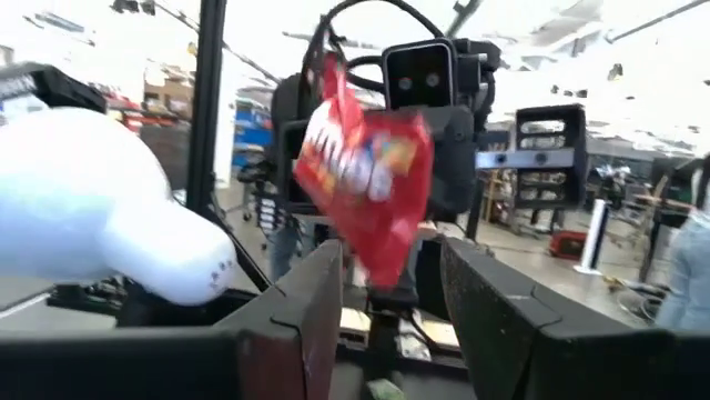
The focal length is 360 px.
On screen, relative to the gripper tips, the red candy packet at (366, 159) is higher.
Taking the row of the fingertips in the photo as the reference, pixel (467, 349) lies below it.
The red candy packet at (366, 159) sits 0.033 m from the gripper's fingertips.
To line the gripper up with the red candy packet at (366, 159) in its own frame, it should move 0.007 m to the left and 0.025 m up.
